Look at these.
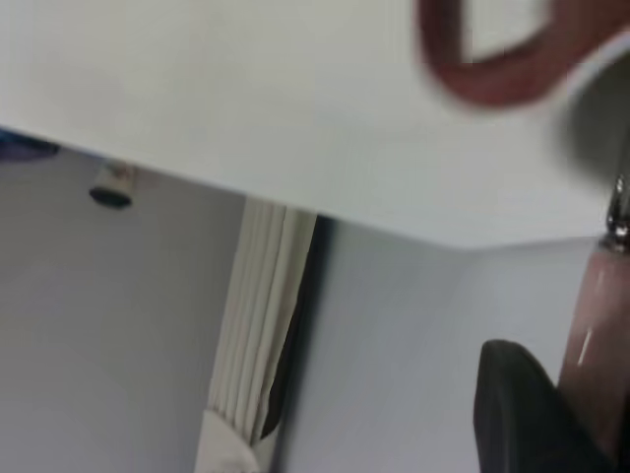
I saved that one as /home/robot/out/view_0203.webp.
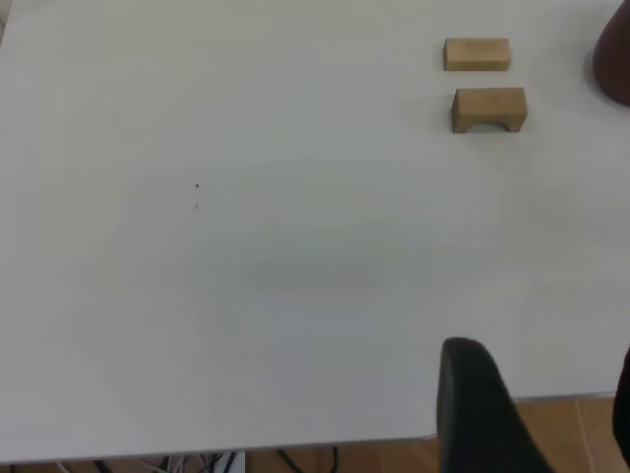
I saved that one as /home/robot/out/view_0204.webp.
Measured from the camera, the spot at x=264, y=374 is 48.4 centimeters away.
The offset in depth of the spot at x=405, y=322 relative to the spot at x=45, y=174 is -8.0 centimeters.
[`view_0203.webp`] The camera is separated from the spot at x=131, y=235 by 129.0 centimeters.
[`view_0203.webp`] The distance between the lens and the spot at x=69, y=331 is 125.1 centimeters.
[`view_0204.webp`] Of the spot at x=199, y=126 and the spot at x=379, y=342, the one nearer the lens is the spot at x=379, y=342.
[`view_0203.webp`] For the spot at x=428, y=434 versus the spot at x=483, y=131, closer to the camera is the spot at x=483, y=131.
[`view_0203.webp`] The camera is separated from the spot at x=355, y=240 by 95.8 centimeters.
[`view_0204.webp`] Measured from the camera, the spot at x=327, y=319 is 50.3 centimeters away.
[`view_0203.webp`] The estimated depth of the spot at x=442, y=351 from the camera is 71.0 centimeters.
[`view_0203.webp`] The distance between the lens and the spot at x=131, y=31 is 32.5 centimeters.
